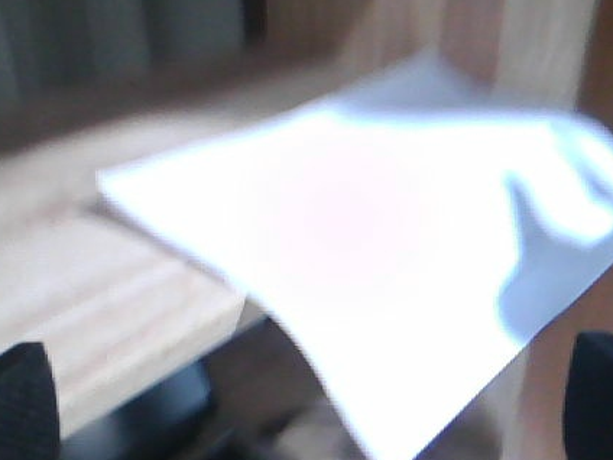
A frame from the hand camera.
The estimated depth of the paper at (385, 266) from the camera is 36.0 cm.
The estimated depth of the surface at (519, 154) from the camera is 46.6 cm.
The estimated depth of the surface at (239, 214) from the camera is 38.3 cm.
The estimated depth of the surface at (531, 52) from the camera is 50.2 cm.
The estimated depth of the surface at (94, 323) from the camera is 30.0 cm.
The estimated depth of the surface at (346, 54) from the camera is 61.0 cm.
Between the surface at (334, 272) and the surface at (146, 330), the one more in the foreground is the surface at (146, 330).
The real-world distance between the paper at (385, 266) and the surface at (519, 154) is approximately 16.1 cm.
